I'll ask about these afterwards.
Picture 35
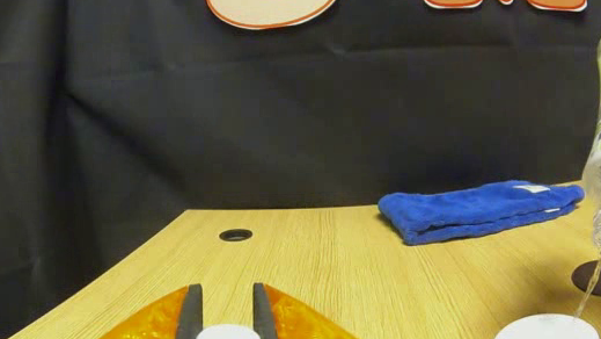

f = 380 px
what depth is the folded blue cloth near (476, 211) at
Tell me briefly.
It's about 58.0 cm away.
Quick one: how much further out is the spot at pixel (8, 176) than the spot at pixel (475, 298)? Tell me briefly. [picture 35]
10.2 cm, approximately.
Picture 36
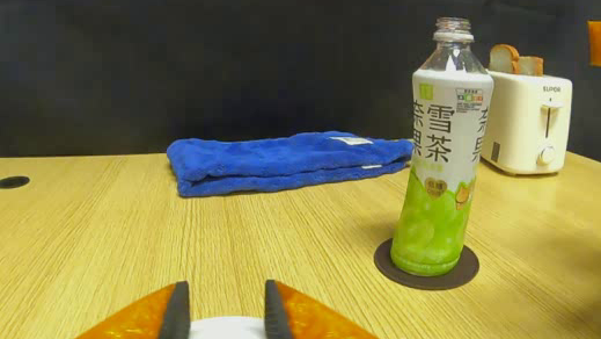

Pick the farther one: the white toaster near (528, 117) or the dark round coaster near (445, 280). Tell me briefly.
I'd go with the white toaster.
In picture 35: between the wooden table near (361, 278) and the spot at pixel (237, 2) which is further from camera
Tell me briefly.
The spot at pixel (237, 2) is the farther one.
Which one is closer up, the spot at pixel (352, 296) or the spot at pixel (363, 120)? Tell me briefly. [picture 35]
The spot at pixel (352, 296) is in front.
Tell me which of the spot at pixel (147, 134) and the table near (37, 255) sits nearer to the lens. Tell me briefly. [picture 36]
Going with the table near (37, 255).
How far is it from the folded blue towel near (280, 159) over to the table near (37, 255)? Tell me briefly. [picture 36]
35.7 cm or so.
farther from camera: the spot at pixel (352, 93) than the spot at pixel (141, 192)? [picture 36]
yes
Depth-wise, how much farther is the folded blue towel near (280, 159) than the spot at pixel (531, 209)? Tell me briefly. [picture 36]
Around 11.8 cm, I think.
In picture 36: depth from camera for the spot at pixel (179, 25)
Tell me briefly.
About 54.5 cm.
